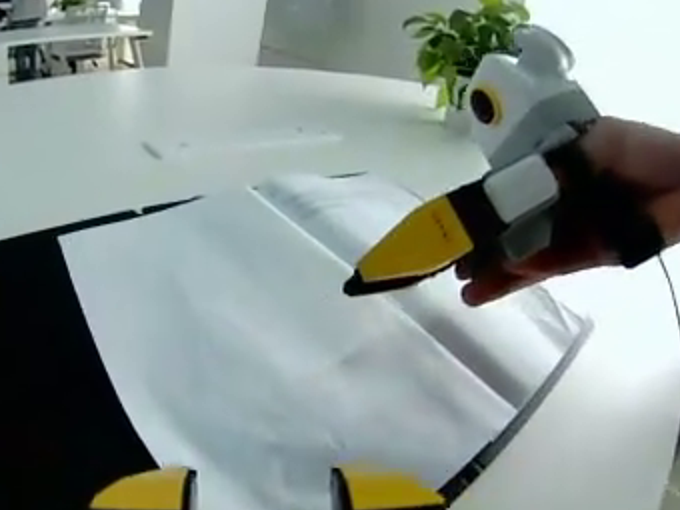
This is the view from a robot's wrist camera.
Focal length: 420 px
range delta the point at x=609, y=105 minus the point at x=511, y=437: 173.5 cm
camera-nearest of the point at x=333, y=321 and the point at x=235, y=11: the point at x=333, y=321
camera-nearest of the point at x=231, y=49 and the point at x=497, y=251: the point at x=497, y=251
depth at the point at x=129, y=101: 63.2 cm
